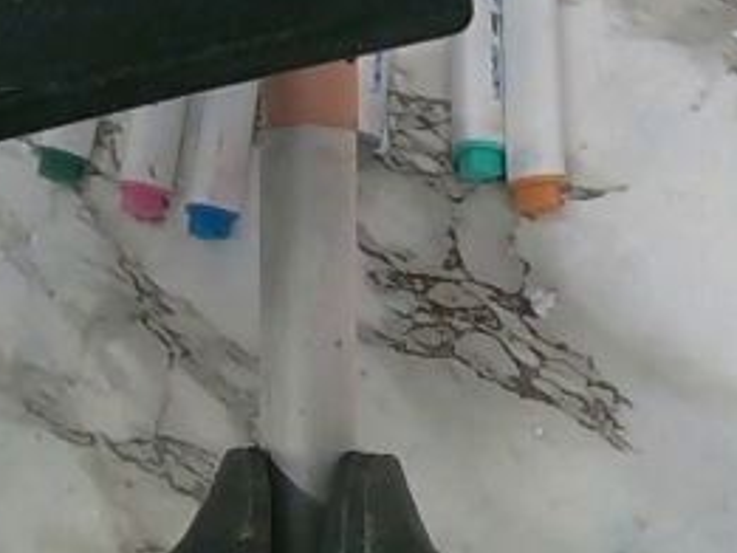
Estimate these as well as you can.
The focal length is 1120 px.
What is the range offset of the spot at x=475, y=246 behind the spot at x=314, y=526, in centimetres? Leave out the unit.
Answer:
13.3
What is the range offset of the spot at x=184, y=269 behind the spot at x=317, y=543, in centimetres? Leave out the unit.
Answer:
14.9
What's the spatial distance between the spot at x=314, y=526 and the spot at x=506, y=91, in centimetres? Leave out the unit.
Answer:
15.0
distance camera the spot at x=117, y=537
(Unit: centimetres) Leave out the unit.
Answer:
26.5
